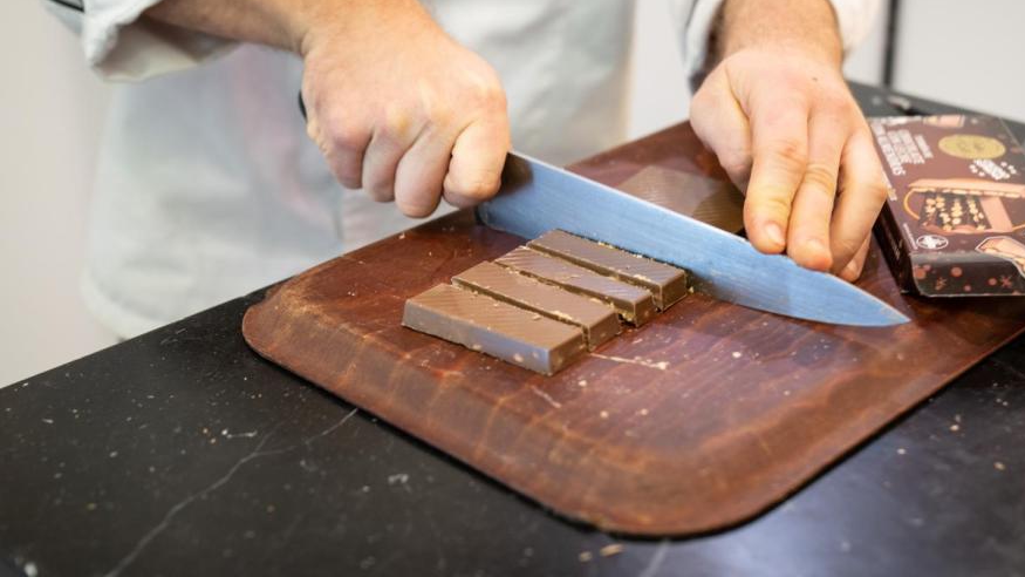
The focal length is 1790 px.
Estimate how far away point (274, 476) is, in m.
0.78
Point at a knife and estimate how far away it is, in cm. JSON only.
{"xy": [672, 243], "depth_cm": 90.2}
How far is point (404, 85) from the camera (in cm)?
93.4
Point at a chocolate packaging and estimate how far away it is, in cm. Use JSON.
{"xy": [976, 214], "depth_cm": 90.7}
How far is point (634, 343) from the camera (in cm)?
84.7
